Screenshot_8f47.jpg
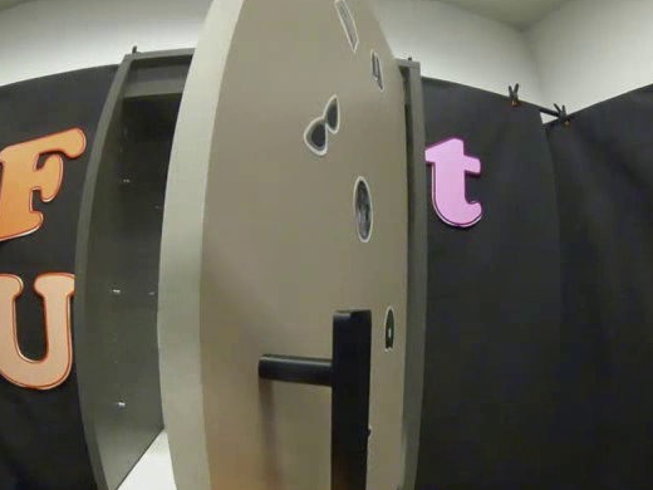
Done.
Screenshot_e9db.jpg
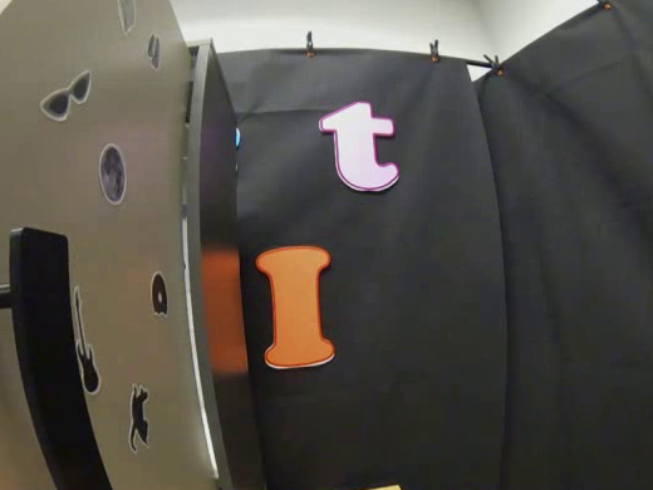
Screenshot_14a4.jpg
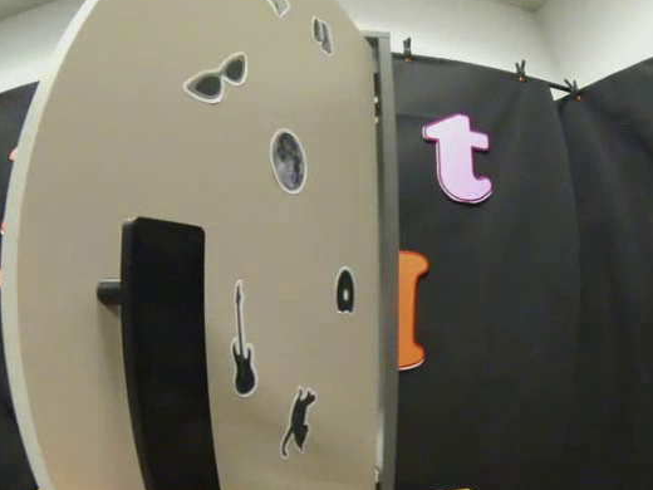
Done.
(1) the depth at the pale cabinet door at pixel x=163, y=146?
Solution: 165 mm
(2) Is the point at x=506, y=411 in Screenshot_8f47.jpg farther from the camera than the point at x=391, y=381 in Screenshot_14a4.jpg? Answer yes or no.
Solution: Yes
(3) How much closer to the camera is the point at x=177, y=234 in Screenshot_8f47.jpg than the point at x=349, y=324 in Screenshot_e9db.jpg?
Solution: 650 mm
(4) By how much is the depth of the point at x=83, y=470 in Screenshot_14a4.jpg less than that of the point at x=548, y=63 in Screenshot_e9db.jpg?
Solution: 560 mm
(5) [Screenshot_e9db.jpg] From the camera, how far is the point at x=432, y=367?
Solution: 744 mm
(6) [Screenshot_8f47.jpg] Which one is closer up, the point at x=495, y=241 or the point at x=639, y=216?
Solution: The point at x=639, y=216
